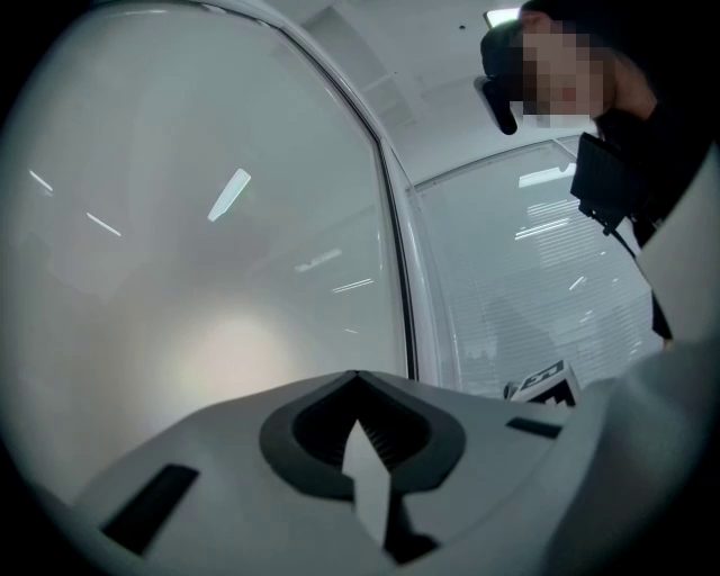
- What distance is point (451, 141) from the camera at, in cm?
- 85 centimeters.
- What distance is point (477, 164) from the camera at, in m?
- 0.93 meters.
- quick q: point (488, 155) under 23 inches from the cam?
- No.
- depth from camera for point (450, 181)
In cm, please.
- 105 centimeters.
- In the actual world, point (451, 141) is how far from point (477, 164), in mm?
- 273 millimeters.
